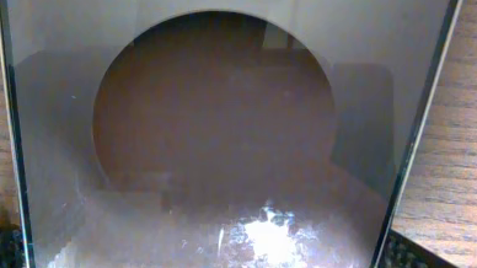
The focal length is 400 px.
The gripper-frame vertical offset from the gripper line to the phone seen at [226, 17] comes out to 6 cm up.
